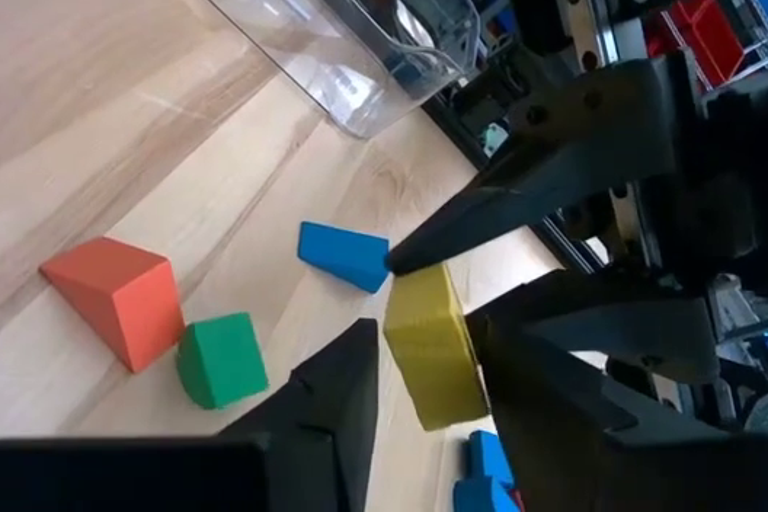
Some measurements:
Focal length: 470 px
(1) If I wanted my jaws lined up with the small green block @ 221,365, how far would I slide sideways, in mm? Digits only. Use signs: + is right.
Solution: -83
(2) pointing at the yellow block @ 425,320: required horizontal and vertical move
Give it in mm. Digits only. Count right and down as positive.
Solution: [-2, -9]
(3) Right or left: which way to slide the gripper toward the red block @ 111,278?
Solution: left
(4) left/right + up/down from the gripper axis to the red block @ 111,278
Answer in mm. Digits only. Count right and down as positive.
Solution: [-122, 21]
